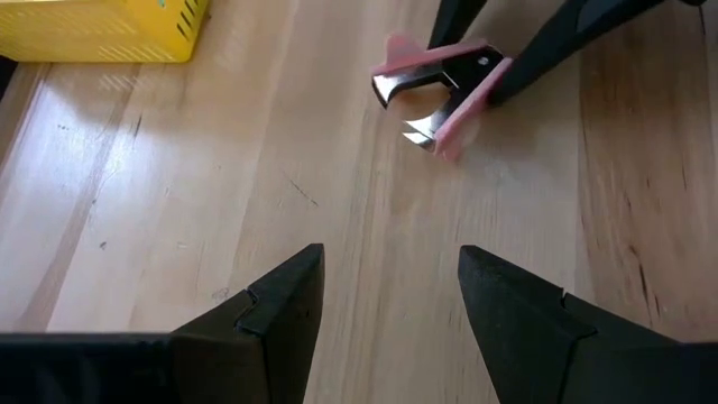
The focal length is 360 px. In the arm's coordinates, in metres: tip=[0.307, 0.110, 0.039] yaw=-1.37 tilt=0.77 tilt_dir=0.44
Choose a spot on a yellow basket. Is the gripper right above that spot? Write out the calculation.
Yellow basket: pixel (53, 29)
Spot straight below the gripper: (408, 288)
Error right in the picture: about -0.160 m
Error up in the picture: about 0.122 m
Picture right, in the arm's axes = (cos(yaw), sin(yaw)) = (cos(-1.37), sin(-1.37)) = (0.199, -0.980)
Picture up, in the arm's axes = (-sin(yaw), cos(yaw)) = (0.980, 0.199)
Move = error right * picture right + error up * picture up = -0.160 * (0.199, -0.980) + 0.122 * (0.980, 0.199) = (0.088, 0.181) m
New position = tip + move = (0.307, 0.110) + (0.088, 0.181) = (0.395, 0.291) m
Length of the move = sqrt(0.088^2 + 0.181^2) = 0.201 m
Lined up (within 0.02 m)? 0.201 >= 0.02, so no
